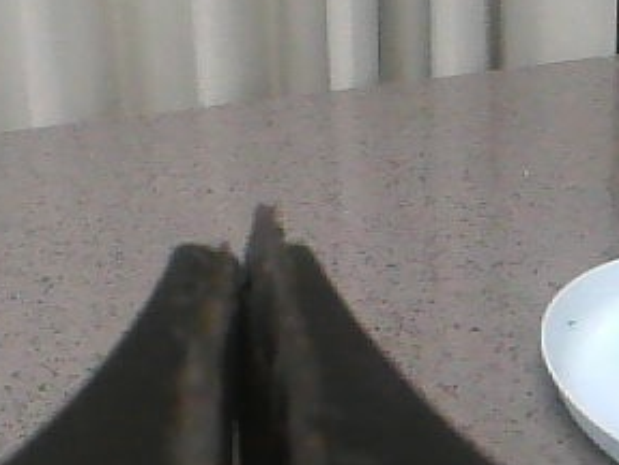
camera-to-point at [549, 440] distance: 43.9 cm.
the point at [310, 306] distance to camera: 10.7 cm.
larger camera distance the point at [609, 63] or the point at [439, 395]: The point at [609, 63].
